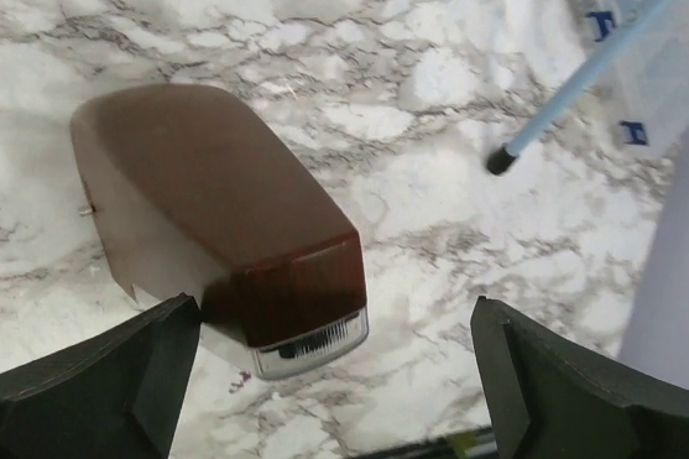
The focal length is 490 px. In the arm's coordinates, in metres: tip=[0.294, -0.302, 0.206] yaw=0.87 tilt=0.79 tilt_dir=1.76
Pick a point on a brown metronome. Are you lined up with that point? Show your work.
Brown metronome: pixel (210, 213)
Where the gripper would land if lowered straight down: (334, 308)
Error right in the picture ≈ -0.027 m
Error up in the picture ≈ 0.028 m
Picture right, in the arm's axes = (cos(yaw), sin(yaw)) = (cos(0.87), sin(0.87)) = (0.645, 0.764)
Picture up, in the arm's axes = (-sin(yaw), cos(yaw)) = (-0.764, 0.645)
Move = error right · picture right + error up · picture up = -0.027 · (0.645, 0.764) + 0.028 · (-0.764, 0.645) = (-0.039, -0.003) m
Target = tip + move = (0.294, -0.302) + (-0.039, -0.003) = (0.255, -0.305) m
Length of the move = √((-0.039)² + (-0.003)²) = 0.039 m
Lined up (within 0.02 m)? 0.039 ≥ 0.02, so no
